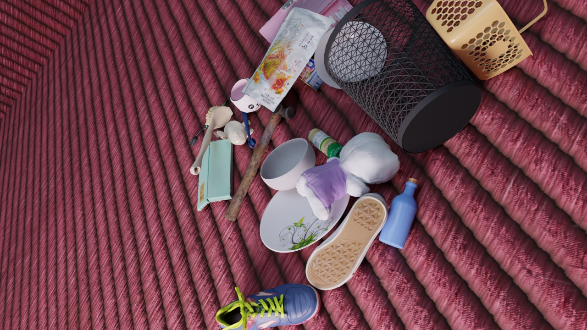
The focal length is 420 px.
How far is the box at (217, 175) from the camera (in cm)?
117.6
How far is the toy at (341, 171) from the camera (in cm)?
84.2
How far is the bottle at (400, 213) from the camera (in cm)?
78.4
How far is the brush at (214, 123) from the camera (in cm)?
116.9
